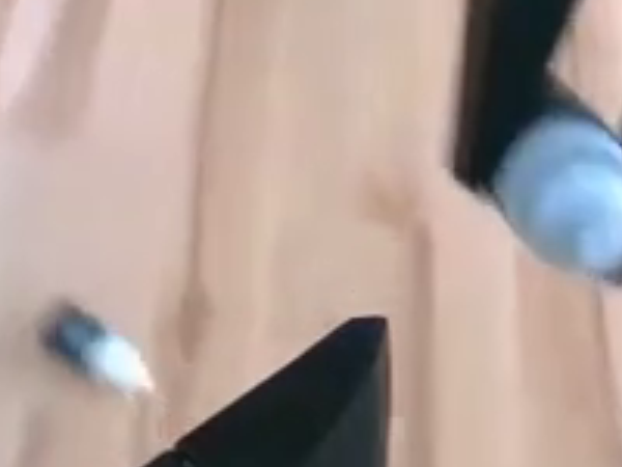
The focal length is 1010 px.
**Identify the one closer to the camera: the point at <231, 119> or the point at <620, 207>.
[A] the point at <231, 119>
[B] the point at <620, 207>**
[B]

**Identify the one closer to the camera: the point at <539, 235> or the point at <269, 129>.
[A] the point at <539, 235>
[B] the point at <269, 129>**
[A]

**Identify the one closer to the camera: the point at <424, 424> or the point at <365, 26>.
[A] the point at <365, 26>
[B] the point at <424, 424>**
[B]

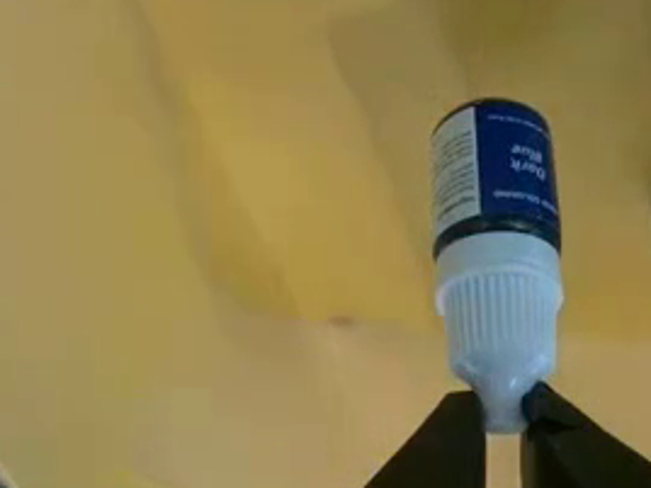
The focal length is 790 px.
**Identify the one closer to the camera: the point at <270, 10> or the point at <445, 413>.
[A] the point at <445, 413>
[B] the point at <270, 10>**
[A]

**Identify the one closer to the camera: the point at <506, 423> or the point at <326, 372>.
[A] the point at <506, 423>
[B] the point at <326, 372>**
[A]

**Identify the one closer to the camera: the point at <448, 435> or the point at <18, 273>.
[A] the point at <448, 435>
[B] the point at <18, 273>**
[A]

